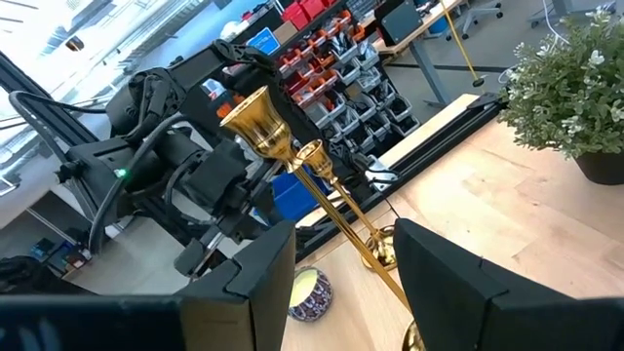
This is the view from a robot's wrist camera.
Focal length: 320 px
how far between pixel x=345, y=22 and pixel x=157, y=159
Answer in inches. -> ~82.2 inches
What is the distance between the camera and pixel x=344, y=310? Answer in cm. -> Maybe 34.6 centimetres.
